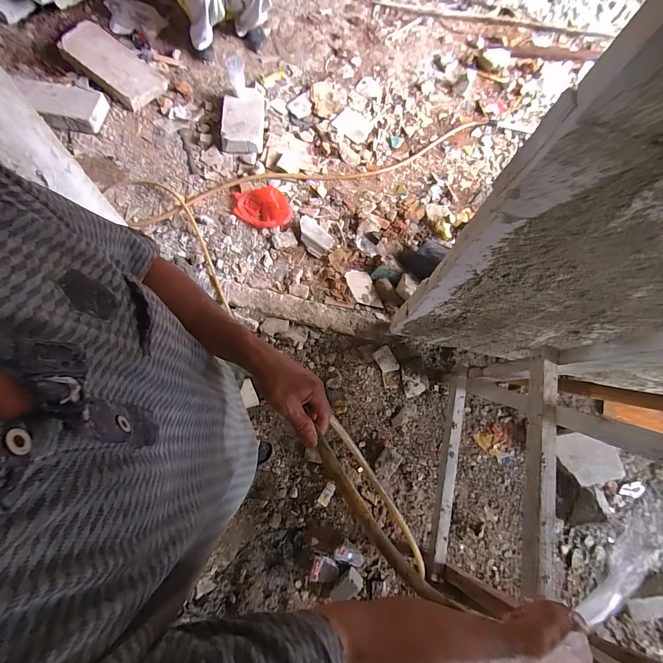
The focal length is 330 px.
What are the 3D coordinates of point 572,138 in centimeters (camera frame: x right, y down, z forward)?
(36.2, -29.0, 50.1)

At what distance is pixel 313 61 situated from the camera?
1977 mm

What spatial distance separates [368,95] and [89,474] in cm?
226.1

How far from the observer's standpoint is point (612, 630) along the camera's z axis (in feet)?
3.757

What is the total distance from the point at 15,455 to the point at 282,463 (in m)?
1.192

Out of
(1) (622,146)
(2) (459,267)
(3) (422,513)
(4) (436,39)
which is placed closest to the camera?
(1) (622,146)

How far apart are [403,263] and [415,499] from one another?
0.998m

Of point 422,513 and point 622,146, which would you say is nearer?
point 622,146

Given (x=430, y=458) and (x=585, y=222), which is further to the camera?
(x=430, y=458)

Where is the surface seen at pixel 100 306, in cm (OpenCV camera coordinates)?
(-16.9, -1.8, 24.5)

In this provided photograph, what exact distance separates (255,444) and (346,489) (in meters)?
0.339

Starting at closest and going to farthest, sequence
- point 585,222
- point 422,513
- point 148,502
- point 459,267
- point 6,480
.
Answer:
point 6,480
point 148,502
point 585,222
point 459,267
point 422,513

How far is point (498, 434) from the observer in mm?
1328

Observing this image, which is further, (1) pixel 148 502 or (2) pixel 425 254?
(2) pixel 425 254

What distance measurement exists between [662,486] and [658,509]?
0.096 meters

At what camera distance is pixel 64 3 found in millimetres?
1738

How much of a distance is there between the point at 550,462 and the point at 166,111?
2208 millimetres

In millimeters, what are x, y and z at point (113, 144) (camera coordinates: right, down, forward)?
(-1063, -915, 1631)

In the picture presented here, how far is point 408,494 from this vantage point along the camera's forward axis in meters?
1.237

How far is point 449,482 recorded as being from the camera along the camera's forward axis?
41.85 inches

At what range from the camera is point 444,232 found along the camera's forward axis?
1628mm

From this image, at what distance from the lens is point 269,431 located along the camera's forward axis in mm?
1283

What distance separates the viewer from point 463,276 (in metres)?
0.896
